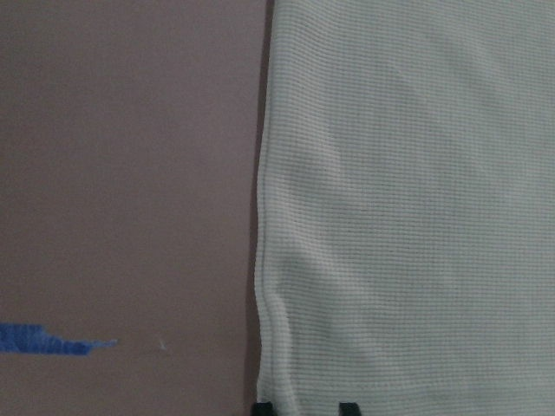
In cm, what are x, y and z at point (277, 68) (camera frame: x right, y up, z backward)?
(0.0, 6.0, -17.1)

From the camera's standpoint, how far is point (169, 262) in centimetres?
15.8

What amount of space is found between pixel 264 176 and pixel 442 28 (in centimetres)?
11.5

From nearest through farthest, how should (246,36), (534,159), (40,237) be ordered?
1. (40,237)
2. (246,36)
3. (534,159)

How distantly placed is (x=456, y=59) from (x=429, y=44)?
0.050ft

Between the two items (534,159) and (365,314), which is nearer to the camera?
(365,314)

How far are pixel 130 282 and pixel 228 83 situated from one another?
89 millimetres

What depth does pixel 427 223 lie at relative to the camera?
0.598 feet

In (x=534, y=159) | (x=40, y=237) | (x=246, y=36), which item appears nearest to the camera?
(x=40, y=237)

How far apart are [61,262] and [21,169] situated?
0.04 metres

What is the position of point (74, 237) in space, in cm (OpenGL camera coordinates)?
(-7.6, -1.0, -15.0)

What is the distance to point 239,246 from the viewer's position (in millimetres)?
164

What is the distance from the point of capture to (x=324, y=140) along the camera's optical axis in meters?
0.17

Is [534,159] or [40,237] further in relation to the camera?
[534,159]

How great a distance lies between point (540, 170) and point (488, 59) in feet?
0.20

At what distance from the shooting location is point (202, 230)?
0.16 metres

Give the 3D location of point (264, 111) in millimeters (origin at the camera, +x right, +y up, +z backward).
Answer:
(-6, 42, -172)

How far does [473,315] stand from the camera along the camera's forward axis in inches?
7.27

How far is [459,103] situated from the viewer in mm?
192

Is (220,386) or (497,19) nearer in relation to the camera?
(220,386)

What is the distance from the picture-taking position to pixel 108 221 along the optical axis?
0.15m

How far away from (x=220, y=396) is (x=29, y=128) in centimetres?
12.5

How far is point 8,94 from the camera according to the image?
149 mm
